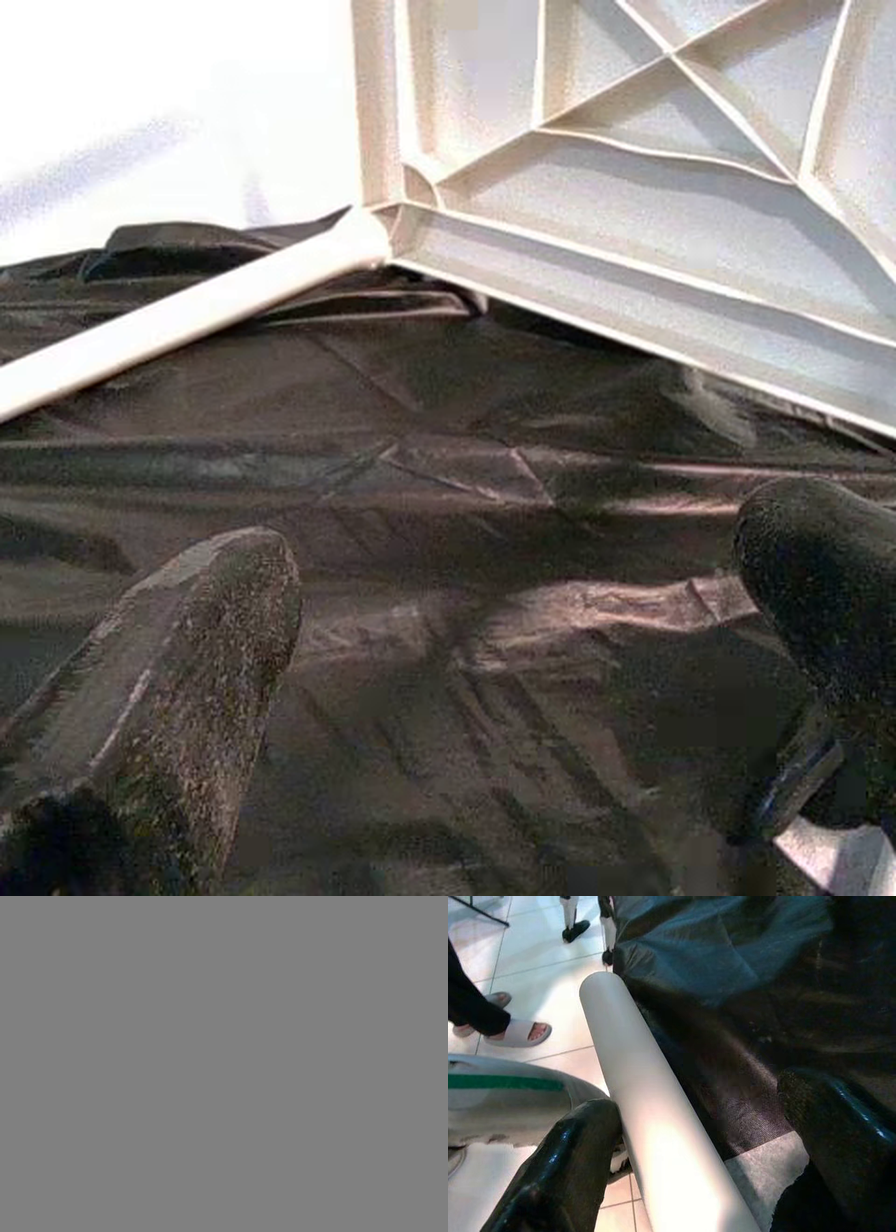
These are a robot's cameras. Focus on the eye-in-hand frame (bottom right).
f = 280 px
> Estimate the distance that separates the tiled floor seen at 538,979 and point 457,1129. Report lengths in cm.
81.1 centimetres or so.
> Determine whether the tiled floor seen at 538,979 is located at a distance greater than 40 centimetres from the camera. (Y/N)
Y.
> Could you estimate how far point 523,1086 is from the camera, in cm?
That's 28.3 centimetres.
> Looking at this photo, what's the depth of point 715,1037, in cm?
It's roughly 12.8 centimetres from the lens.
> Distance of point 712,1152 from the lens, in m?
Its depth is about 0.089 metres.
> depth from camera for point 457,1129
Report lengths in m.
About 0.245 metres.
